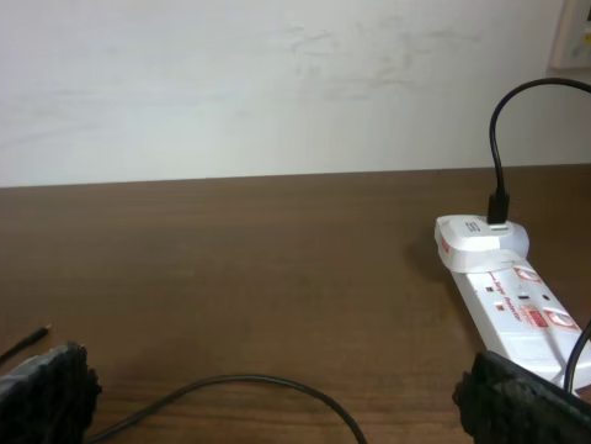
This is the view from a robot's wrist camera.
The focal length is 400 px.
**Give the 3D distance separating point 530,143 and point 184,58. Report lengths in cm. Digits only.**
52.0

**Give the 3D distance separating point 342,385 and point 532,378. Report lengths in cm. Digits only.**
23.5

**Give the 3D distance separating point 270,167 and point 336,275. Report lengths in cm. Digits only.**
27.4

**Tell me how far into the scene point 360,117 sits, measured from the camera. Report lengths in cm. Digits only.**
58.9

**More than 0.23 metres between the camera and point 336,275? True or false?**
true

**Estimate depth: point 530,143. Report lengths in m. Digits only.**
0.605

